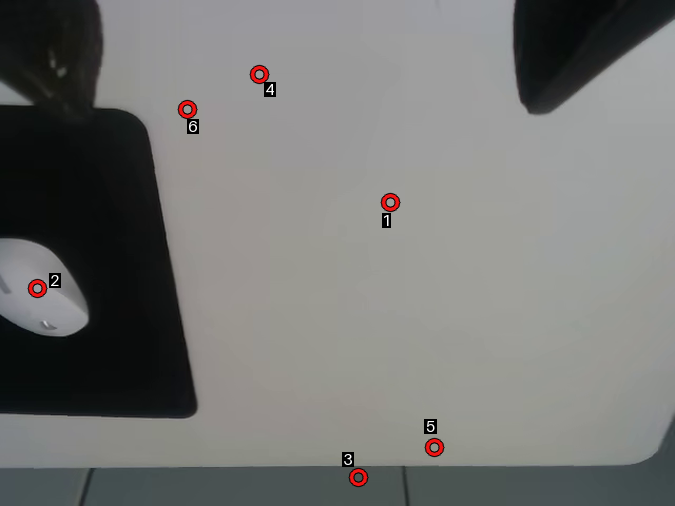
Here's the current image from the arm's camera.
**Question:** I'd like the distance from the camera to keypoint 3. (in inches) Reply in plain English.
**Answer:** Keypoint 3 sits 29 in from the camera.

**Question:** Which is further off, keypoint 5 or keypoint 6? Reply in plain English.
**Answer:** Comparing how far keypoint 5 and keypoint 6 are from the camera, the farther is keypoint 5.

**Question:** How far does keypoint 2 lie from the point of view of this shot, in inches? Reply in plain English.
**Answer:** From where the picture was taken, keypoint 2 is about 19 in away.

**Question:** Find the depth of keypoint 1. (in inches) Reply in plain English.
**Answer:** From where the picture was taken, keypoint 1 is about 18 in away.

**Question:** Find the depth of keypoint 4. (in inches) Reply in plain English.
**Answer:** Keypoint 4 lies at roughly 16 in from the camera.

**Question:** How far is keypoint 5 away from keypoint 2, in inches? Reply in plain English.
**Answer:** The distance from keypoint 5 to keypoint 2 is 15 in.

